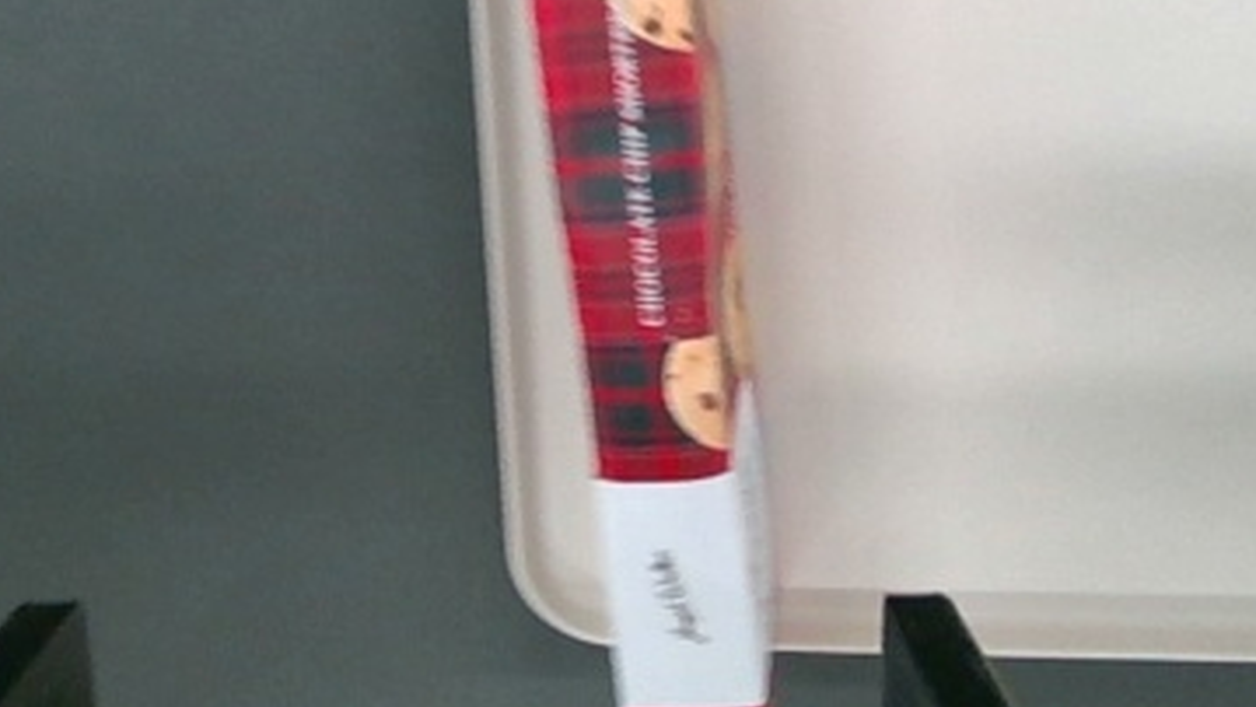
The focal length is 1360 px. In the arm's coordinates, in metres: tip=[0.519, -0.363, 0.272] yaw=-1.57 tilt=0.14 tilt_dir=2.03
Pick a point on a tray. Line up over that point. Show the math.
Tray: at (1215, 169)
Spot straight below the gripper: (614, 215)
Gap right in the picture ≈ 0.172 m
Gap up in the picture ≈ -0.005 m (as if seen from straight overhead; perspective puts the point's pixel above the landing spot)
Picture right, in the arm's axes = (cos(yaw), sin(yaw)) = (cos(-1.57), sin(-1.57)) = (0.001, -1.000)
Picture up, in the arm's axes = (-sin(yaw), cos(yaw)) = (1.000, 0.001)
Move = gap right × picture right + gap up × picture up = 0.172 × (0.001, -1.000) + (-0.005) × (1.000, 0.001) = (-0.005, -0.172) m
Target = tip + move = (0.519, -0.363) + (-0.005, -0.172) = (0.514, -0.535) m
Distance to move = √((-0.005)² + (-0.172)²) = 0.172 m
Lined up already (within 0.02 m)? 0.172 ≥ 0.02, so no
